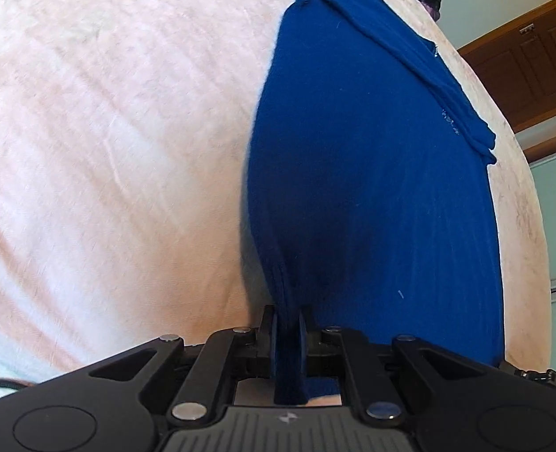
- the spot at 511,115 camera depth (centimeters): 212
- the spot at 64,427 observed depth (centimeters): 5
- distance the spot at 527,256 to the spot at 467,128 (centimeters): 35
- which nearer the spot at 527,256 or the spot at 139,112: spot at 139,112
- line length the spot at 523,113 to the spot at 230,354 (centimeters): 296
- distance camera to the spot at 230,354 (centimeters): 9
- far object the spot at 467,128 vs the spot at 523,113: spot at 523,113
